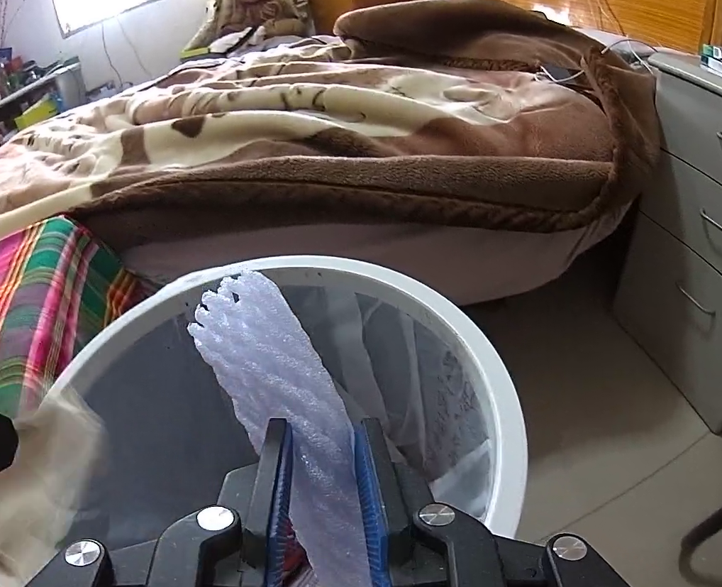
How far from the camera would you say pixel 655,159 is (centimetres)? -> roughly 56.1 cm
What's the depth of pixel 262,556 in this frame (centimetres)? -> roughly 6.6 cm
What distance separates pixel 547,138 from the camera (centimetres)? -> roughly 57.4 cm
If I'm looking through this camera, how far away is pixel 228,17 (centimetres)? -> roughly 201.2 cm
What's the depth to pixel 534,81 (centimetres)? -> roughly 66.7 cm
Work out how far pixel 655,159 is from pixel 228,17. Use centimetres. -> roughly 228.8 cm
Along the viewing direction, how far away is pixel 3,97 (centimetres)? -> roughly 167.4 cm
Using depth, how far is pixel 3,97 from pixel 112,242 (centimetres)? -> roughly 234.9 cm
